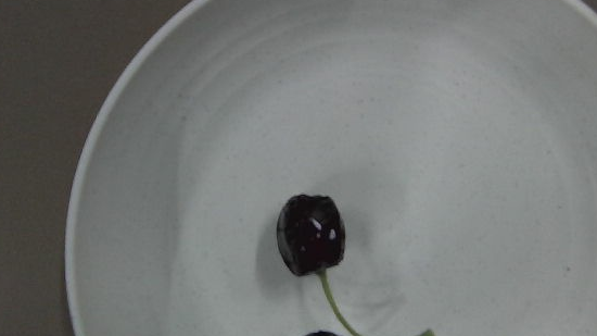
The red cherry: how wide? 2.2 cm.
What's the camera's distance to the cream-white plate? 15.9 cm.
